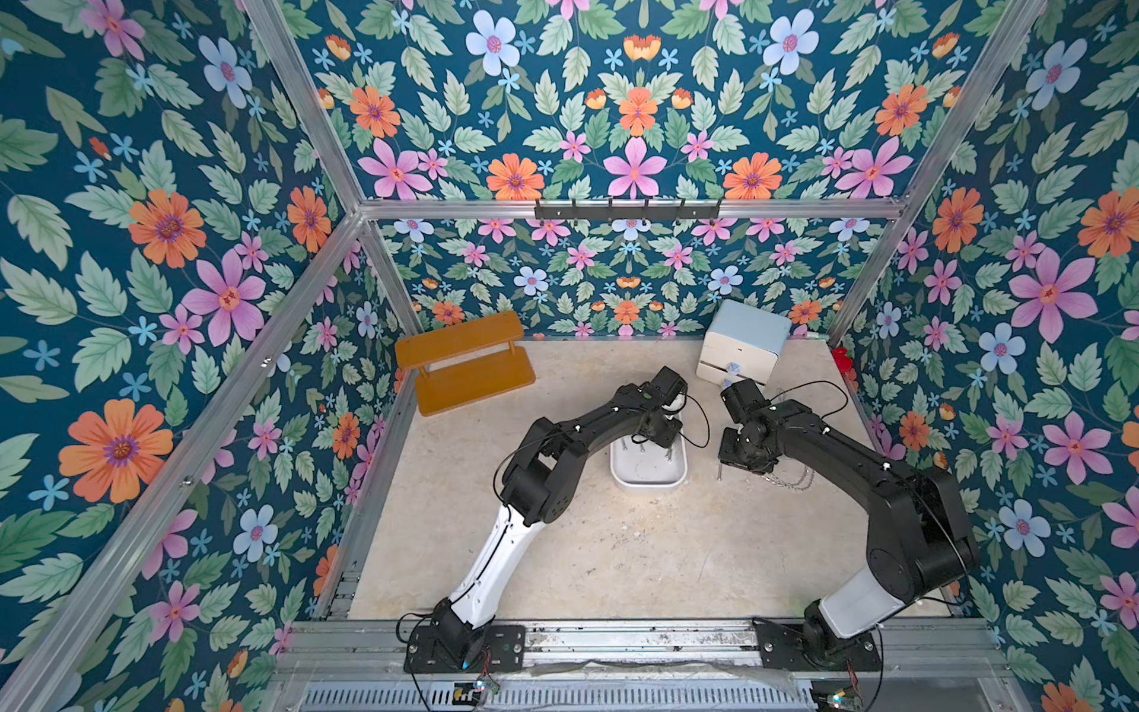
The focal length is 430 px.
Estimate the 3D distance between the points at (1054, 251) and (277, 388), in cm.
126.8
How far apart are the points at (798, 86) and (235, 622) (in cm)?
129.0
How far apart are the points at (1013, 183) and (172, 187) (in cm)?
126.5
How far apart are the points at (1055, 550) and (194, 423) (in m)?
1.26
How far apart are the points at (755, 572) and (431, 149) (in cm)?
104.3
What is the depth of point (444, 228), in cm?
100.1
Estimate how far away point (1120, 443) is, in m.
0.58
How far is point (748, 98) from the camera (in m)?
0.80
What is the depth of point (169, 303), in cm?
56.9
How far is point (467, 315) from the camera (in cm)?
120.5
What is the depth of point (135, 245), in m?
0.53
